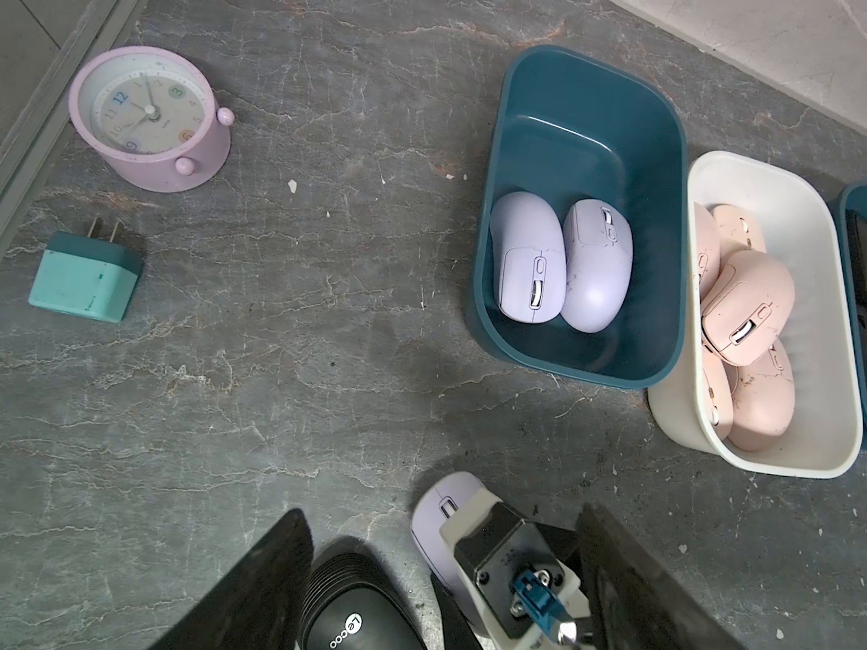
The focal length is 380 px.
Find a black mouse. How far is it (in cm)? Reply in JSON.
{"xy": [356, 628], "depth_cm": 22.9}
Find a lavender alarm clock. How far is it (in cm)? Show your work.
Location: (147, 115)
Endpoints: (107, 161), (199, 70)
Span in pixels = √((199 − 107)² + (161 − 70)²) = 129 px
Physical span ≈ 8.6 cm
Depth = focal length × physical span / span in pixels = 380 × 8.6 / 129 = 25.3 cm
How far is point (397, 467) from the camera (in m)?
0.28
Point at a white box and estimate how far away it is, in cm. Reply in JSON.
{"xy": [816, 449], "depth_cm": 30.9}
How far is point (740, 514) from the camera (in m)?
0.33
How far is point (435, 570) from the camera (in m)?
0.24
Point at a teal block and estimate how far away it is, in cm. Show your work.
Location: (87, 272)
Endpoints: (76, 315), (96, 239)
Span in pixels = √((96 − 76)² + (315 − 239)²) = 79 px
Physical span ≈ 4.6 cm
Depth = focal length × physical span / span in pixels = 380 × 4.6 / 79 = 22.1 cm
